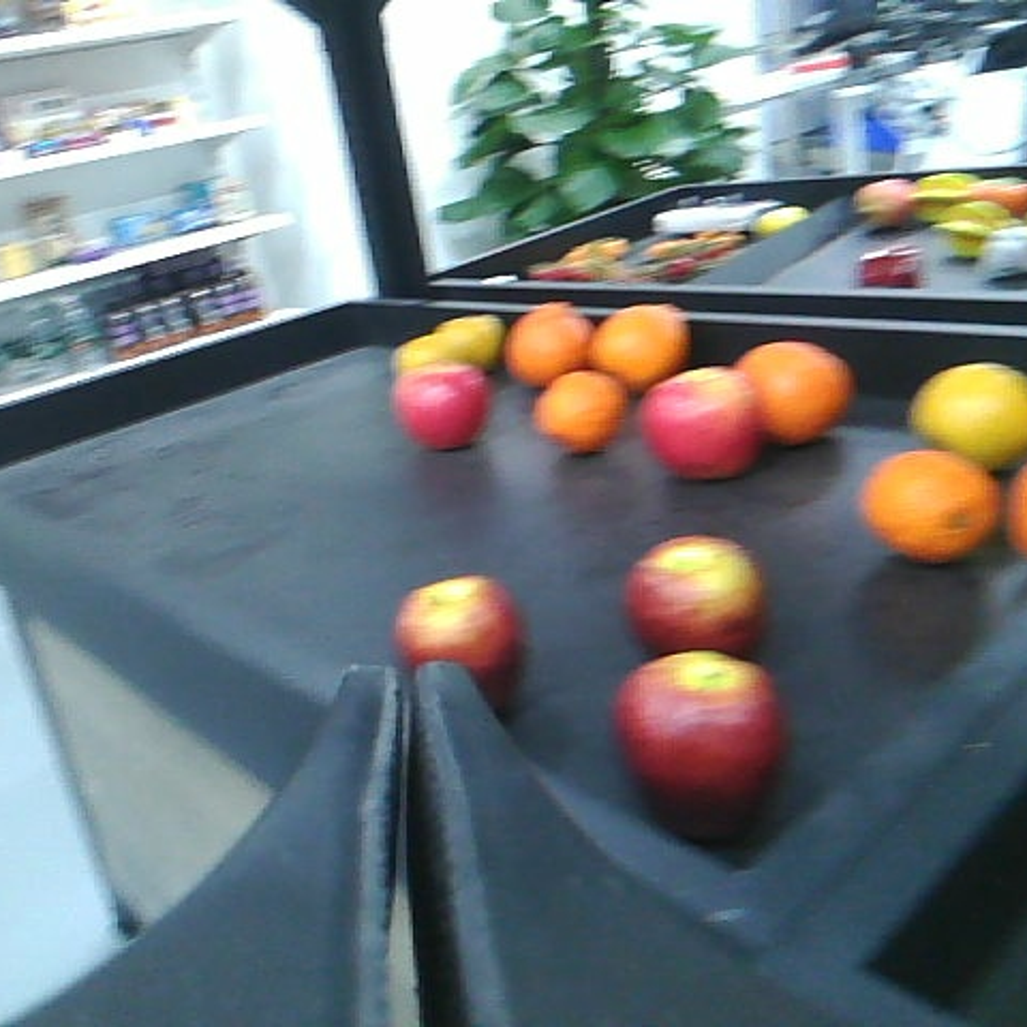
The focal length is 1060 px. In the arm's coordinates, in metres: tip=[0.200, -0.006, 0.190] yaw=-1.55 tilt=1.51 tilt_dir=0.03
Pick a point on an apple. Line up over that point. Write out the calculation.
Apple: at (698, 717)
Where the gripper would land: below the picture
Error right in the picture ≈ 0.109 m
Error up in the picture ≈ 0.291 m
Picture right, in the arm's axes = (cos(yaw), sin(yaw)) = (cos(-1.55), sin(-1.55)) = (0.021, -1.000)
Picture up, in the arm's axes = (-sin(yaw), cos(yaw)) = (1.000, 0.021)
Move = error right × picture right + error up × picture up = 0.109 × (0.021, -1.000) + 0.291 × (1.000, 0.021) = (0.293, -0.103) m
Target = tip + move = (0.200, -0.006) + (0.293, -0.103) = (0.493, -0.109) m
Distance to move = √(0.293² + (-0.103)²) = 0.311 m
Lined up already (within 0.02 m)? 0.311 ≥ 0.02, so no
